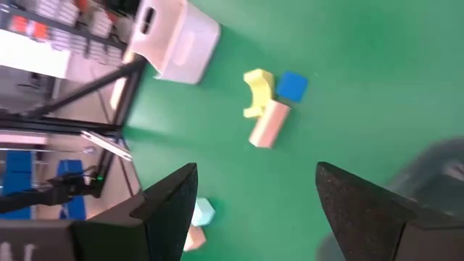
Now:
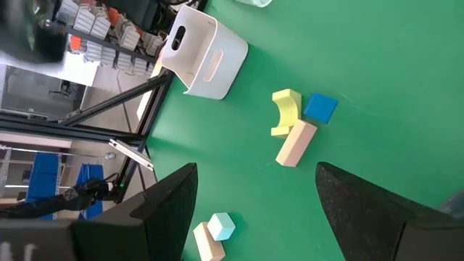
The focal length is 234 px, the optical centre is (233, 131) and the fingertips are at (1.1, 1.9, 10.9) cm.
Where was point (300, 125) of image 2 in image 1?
[273, 106]
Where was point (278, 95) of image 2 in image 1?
[250, 76]
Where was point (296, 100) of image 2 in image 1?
[269, 80]
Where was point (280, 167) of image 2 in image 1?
[254, 149]
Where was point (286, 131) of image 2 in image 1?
[259, 112]
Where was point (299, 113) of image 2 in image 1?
[271, 93]
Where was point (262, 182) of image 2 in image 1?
[238, 164]
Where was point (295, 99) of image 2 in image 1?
[267, 80]
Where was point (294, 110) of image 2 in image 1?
[267, 91]
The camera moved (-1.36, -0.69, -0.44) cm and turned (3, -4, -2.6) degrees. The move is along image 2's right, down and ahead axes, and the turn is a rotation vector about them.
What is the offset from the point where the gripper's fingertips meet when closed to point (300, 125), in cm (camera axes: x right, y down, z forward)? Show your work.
Same point in image 1: (273, 106)
Lens distortion: small
Corrected for the turn = (273, 106) rotated by (-3, 4, 2.6) degrees = (291, 120)
Disparity in x = 291 − 300 = -9 px, too small to triangulate
Estimated depth ≈ 28.0 cm
Right of the camera = (x − centre x) × depth ÷ focal length = (300 − 233) × 28.0 ÷ 234 = 8.0 cm
Down from the camera = (y − centre y) × depth ÷ focal length = (125 − 131) × 28.0 ÷ 234 = -0.7 cm
From the fingertips = (right, down, depth) − fingertips = (8.0, -0.7, 28.0) − (1.1, 1.9, 10.9) = (6.9, -2.6, 17.1) cm
Between the fingers? no
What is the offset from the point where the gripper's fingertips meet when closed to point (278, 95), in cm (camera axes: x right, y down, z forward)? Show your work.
Same point in image 1: (250, 76)
Lens distortion: small, but the shift is too small to rely on once the turn is undone
Estimated depth ≈ 31.1 cm
Right of the camera = (x − centre x) × depth ÷ focal length = (278 − 233) × 31.1 ÷ 234 = 6.0 cm
Down from the camera = (y − centre y) × depth ÷ focal length = (95 − 131) × 31.1 ÷ 234 = -4.8 cm
From the fingertips = (right, down, depth) − fingertips = (6.0, -4.8, 31.1) − (1.1, 1.9, 10.9) = (4.9, -6.7, 20.2) cm
Between the fingers? no
